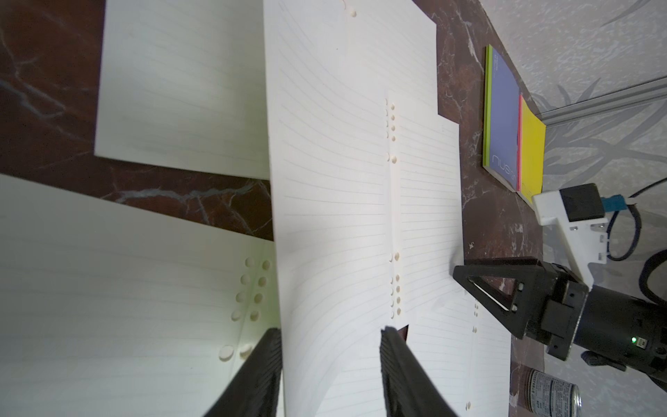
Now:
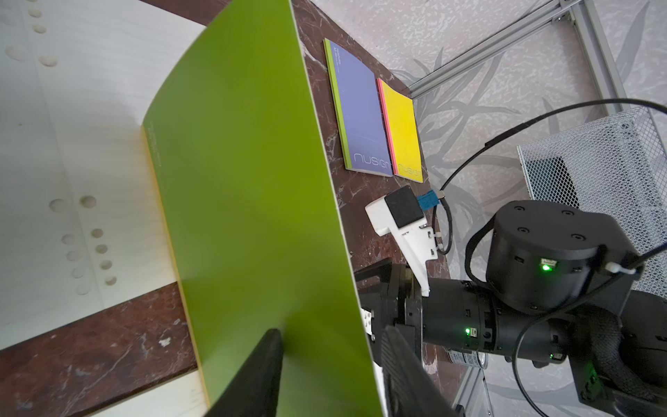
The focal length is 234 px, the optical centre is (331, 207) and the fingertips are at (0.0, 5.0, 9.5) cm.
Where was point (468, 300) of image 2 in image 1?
[639, 311]
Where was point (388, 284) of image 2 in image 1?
[543, 267]
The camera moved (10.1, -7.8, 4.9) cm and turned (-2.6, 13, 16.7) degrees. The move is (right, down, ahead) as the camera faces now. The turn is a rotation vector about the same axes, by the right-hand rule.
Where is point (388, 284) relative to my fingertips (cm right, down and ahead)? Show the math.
In image 1: (543, 267)
Lens distortion: small
Without the rotation = (543, 267) rotated by (2.6, -13, -16.7) degrees = (467, 201)
Shift in y = 201 − 284 = -83 px
Pixels from centre = 201 − 207 = -6 px
Depth = (focal length × move down − pixels from centre × move ahead) / shift = (234 × (-7.8) − (-6) × 4.9) / (-83) = (-1825.2 − (-29.4)) / (-83) = -1795.8 / (-83) = 21.6 cm
Right of the camera ≈ 5.2 cm
Down from the camera ≈ 6.7 cm
From the fingertips = (right, down, depth) − fingertips = (5.2, 6.7, 21.6) − (0.0, 5.0, 9.5) = (5.2, 1.7, 12.1) cm
If I closed now, would that point be between the fingertips? no
